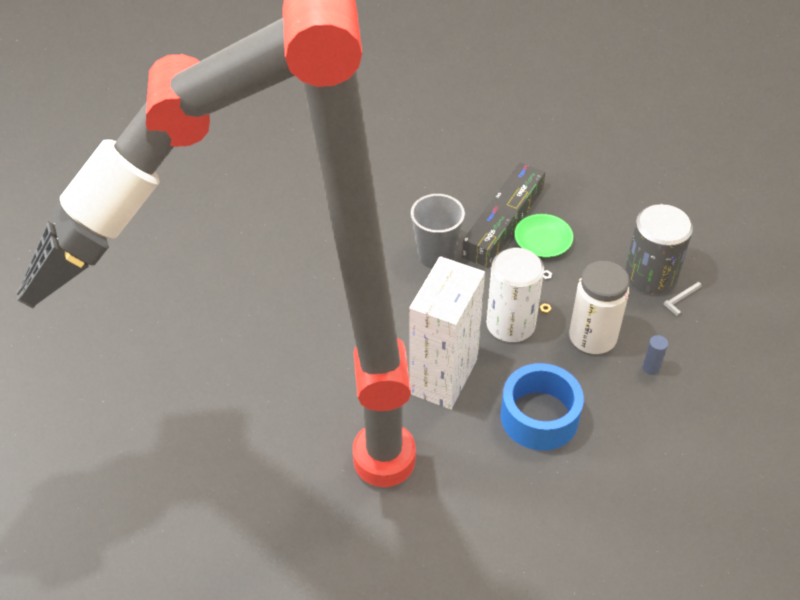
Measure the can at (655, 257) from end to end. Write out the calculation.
Actual span ~ 12.5 cm
Edges: (647, 293), (669, 206)
Span in pixels = sqrt((669 - 647)**2 + (293 - 206)**2) = 90 px
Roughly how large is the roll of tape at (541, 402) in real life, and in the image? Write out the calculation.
Actual span ~ 10.9 cm
Edges: (533, 448), (549, 364)
Span in pixels = sqrt((549 - 533)**2 + (448 - 364)**2) = 86 px
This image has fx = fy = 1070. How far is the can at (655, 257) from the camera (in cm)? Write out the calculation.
Distance from the camera = focal length * actual span / span in pixels = 1070 * 12.5 / 90 = 148.6 cm
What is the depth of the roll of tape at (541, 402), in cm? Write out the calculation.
Distance from the camera = focal length * actual span / span in pixels = 1070 * 10.9 / 86 = 135.6 cm
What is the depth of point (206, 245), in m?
1.543
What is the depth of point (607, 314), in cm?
134.5
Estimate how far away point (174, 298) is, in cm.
148.0
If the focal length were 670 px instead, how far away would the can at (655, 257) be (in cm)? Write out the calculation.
Distance from the camera = focal length * actual span / span in pixels = 670 * 12.5 / 90 = 93.1 cm
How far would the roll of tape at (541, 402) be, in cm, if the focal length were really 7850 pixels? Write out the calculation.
Distance from the camera = focal length * actual span / span in pixels = 7850 * 10.9 / 86 = 994.9 cm
